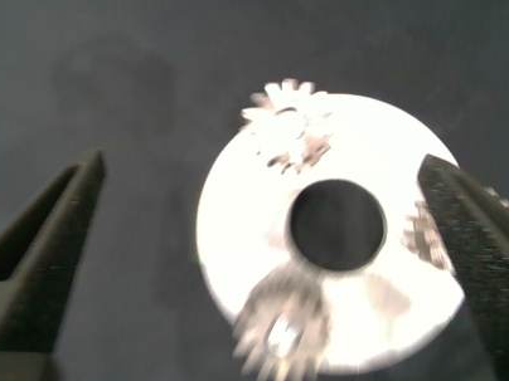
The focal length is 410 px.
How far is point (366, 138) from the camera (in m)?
0.212
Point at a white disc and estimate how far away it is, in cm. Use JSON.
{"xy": [394, 299], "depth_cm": 20.5}
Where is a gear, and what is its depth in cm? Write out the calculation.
Position in the image: (282, 320)
Edges: (234, 331), (328, 331)
Size in pixels = 328 − 234 = 94 px
True size ≈ 4.7 cm
Distance from the camera = focal length × true size / size in pixels = 410 × 4.7 / 94 = 20.5 cm
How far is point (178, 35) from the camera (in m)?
0.230
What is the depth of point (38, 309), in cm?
8.0
